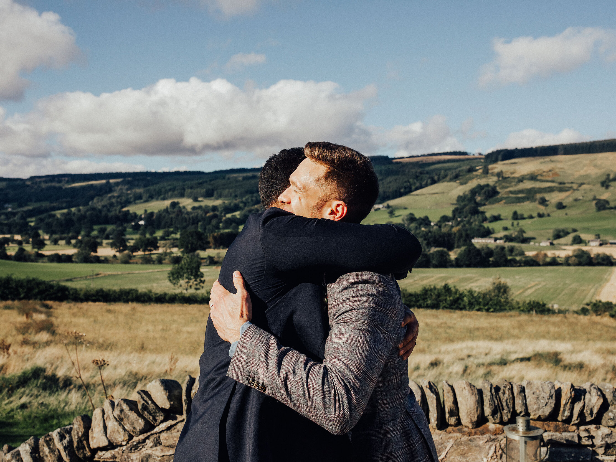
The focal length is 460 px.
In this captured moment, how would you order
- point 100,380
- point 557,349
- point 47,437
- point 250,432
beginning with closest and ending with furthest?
point 250,432 → point 47,437 → point 100,380 → point 557,349

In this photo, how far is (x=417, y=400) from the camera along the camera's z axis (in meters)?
4.16

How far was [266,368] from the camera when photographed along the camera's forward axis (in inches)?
59.7

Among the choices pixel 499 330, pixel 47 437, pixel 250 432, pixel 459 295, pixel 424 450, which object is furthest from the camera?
pixel 459 295

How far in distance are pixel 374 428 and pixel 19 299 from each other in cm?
4250

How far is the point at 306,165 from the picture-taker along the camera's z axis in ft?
5.92

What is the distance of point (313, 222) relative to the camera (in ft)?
5.36

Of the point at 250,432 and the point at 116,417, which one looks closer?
the point at 250,432

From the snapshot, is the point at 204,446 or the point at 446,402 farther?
the point at 446,402

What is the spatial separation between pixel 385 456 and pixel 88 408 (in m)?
6.30

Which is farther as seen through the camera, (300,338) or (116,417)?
(116,417)

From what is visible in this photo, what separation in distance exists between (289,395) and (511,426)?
8.42 feet

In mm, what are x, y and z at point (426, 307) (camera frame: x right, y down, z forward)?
(11519, 7423, 44787)

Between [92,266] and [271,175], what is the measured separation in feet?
242

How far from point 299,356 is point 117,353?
13.1 metres

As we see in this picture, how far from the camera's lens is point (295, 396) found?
4.85 feet

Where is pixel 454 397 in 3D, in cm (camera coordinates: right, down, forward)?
(132, 151, 416)

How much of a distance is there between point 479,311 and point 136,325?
30216 mm

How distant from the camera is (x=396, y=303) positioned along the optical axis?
1.67 m

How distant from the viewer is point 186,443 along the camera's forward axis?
1697mm

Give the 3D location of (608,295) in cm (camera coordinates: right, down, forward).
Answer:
(3282, 704, 5012)

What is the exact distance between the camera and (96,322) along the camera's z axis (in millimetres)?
23538

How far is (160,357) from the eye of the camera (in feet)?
39.1
